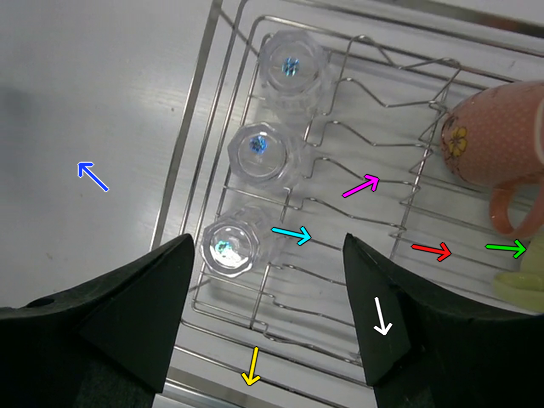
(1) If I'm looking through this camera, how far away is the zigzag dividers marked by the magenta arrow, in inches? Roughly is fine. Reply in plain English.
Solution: Roughly 13 in from the viewpoint.
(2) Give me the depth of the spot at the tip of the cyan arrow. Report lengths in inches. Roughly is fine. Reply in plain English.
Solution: Roughly 14 in from the viewpoint.
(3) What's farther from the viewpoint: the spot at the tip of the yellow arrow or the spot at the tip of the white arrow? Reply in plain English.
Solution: The spot at the tip of the yellow arrow is further away.
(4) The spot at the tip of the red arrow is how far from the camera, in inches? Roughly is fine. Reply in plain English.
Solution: The depth is 13 in.
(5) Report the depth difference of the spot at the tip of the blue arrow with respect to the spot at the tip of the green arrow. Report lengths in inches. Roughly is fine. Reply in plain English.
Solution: Approximately 2 in.
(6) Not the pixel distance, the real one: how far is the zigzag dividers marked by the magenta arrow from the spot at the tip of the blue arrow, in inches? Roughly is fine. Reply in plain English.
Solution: approx 13 in
